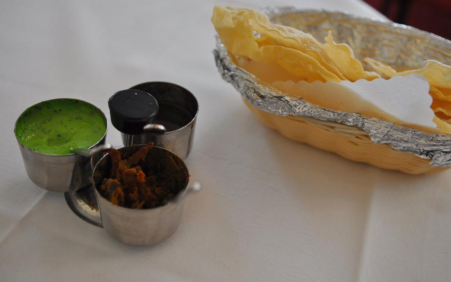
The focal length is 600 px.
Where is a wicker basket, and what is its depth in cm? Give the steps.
Pixel: (344, 142)
Endpoints: (246, 104), (448, 168)
Apparent size = √((448 - 246)² + (168 - 104)²) = 212 px
Actual size ≈ 17.9 cm
Distance from the camera = focal length × actual size / apparent size = 600 × 17.9 / 212 = 50.7 cm
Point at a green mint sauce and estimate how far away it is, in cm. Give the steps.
Pixel: (60, 126)
Endpoints: (15, 130), (105, 122)
Apparent size = √((105 - 15)² + (130 - 122)²) = 90 px
Actual size ≈ 7.0 cm
Distance from the camera = focal length × actual size / apparent size = 600 × 7.0 / 90 = 46.7 cm
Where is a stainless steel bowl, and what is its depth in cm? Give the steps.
Pixel: (126, 216)
Endpoints: (67, 203), (182, 206)
Apparent size = √((182 - 67)² + (206 - 203)²) = 115 px
Actual size ≈ 8.1 cm
Distance from the camera = focal length × actual size / apparent size = 600 × 8.1 / 115 = 42.3 cm
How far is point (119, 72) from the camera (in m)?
0.599
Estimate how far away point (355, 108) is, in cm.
47.7
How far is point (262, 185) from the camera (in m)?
0.500
